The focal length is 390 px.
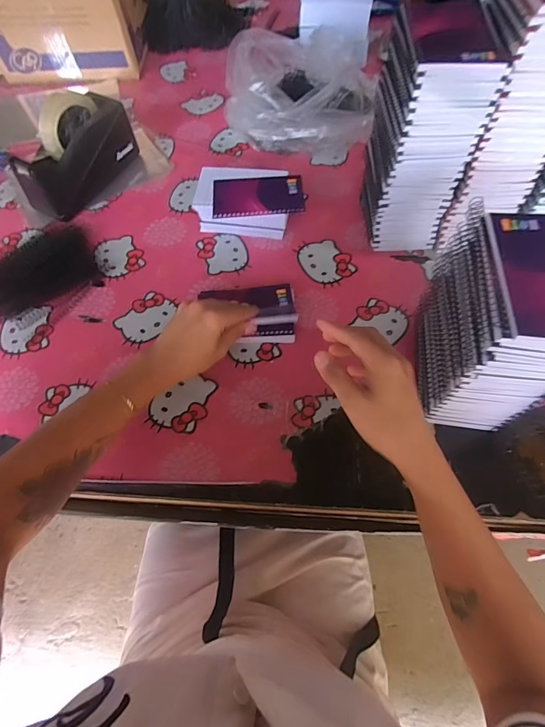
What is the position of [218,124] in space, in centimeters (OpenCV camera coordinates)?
(-10.7, -47.0, 76.5)

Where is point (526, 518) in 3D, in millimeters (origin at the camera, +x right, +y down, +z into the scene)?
(273, 167, 421)

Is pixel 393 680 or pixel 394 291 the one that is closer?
pixel 394 291

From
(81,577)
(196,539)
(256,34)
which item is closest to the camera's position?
(196,539)

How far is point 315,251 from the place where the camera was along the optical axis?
597 mm

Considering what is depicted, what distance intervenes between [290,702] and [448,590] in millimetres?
187

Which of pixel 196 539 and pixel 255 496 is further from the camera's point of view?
pixel 196 539

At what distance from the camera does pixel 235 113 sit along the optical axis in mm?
721

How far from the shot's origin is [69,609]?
1172 millimetres

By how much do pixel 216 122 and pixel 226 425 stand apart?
62.4 cm

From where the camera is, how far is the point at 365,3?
73.8 centimetres

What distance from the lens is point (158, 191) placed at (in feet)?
2.23

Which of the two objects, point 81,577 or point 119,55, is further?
point 81,577

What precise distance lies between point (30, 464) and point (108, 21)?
2.784ft

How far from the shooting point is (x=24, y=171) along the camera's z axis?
593 mm

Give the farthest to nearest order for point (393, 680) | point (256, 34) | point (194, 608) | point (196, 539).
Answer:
point (393, 680) → point (256, 34) → point (196, 539) → point (194, 608)

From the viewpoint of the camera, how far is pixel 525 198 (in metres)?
0.51

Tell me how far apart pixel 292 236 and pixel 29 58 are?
0.73m

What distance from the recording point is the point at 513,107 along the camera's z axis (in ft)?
1.38

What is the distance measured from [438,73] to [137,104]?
67.5 centimetres

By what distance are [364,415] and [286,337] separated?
0.726ft

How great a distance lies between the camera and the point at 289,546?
586mm

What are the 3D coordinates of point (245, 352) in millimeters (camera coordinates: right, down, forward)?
(-36, -15, 520)
